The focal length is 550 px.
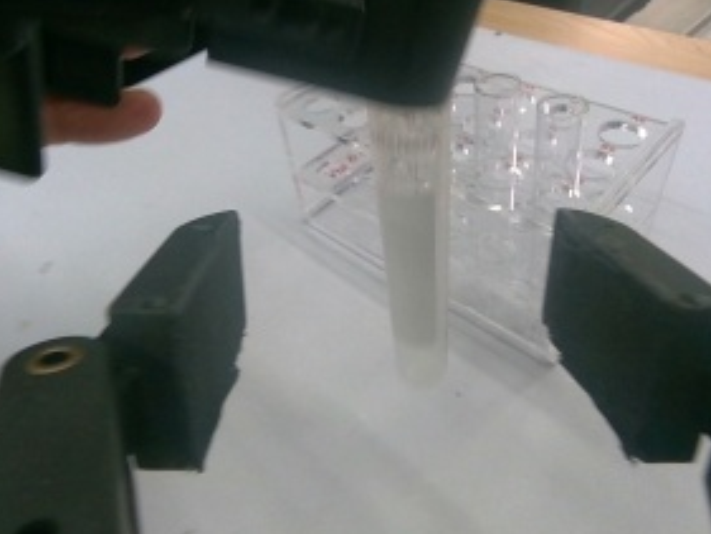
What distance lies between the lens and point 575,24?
472 mm

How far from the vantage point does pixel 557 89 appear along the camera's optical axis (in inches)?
14.40

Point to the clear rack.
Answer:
(616, 155)

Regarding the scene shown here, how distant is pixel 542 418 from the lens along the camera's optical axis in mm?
209

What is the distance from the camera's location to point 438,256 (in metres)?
0.126

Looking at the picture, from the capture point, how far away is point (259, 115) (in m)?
0.393

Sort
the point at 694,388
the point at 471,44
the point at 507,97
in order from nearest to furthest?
the point at 694,388, the point at 507,97, the point at 471,44

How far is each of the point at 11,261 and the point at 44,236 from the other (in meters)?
0.023

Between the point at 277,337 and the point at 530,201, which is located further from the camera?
the point at 277,337

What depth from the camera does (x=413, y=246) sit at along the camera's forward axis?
0.128m

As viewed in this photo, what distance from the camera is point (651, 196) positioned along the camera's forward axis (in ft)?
0.857

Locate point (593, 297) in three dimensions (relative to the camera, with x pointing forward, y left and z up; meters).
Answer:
(0.088, -0.038, -0.005)

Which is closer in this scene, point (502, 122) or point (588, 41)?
point (502, 122)

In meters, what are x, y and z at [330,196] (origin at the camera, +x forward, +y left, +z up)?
(0.310, 0.014, 0.040)

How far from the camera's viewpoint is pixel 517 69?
39.2 centimetres

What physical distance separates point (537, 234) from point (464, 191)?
0.102 ft

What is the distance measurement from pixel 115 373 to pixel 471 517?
0.505ft

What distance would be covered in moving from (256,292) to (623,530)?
181mm
